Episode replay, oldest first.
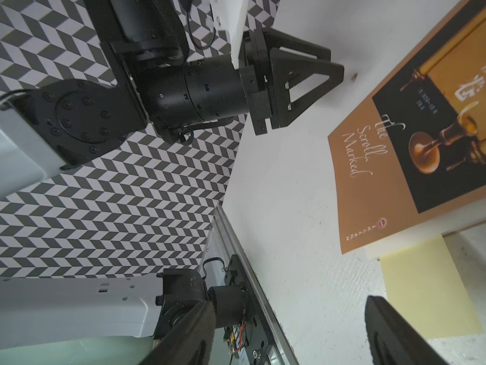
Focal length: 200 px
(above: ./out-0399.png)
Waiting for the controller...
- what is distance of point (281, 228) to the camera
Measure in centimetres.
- approximately 32.0 cm
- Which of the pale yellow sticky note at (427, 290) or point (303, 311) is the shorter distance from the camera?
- the pale yellow sticky note at (427, 290)
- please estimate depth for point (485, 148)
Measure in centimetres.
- approximately 10.7 cm
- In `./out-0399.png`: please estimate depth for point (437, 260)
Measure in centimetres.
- approximately 12.8 cm
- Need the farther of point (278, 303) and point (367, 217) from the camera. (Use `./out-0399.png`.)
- point (278, 303)
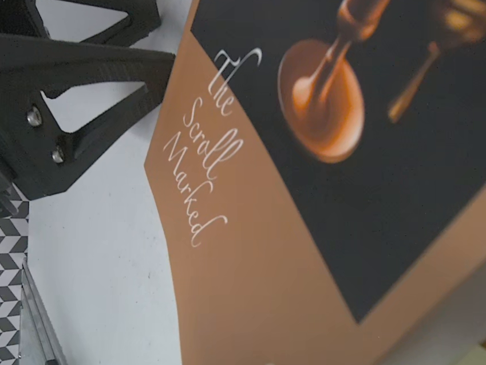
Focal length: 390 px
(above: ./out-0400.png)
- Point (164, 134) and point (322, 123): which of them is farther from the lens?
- point (164, 134)
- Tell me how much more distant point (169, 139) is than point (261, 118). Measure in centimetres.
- approximately 5.3 cm
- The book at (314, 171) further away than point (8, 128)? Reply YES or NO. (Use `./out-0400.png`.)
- NO
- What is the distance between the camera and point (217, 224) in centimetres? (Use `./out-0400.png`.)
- approximately 11.8 cm
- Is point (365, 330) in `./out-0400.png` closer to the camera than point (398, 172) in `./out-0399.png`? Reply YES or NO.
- YES
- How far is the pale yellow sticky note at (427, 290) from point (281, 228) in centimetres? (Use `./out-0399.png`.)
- approximately 20.1 cm
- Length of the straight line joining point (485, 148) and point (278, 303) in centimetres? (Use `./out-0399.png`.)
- approximately 28.0 cm
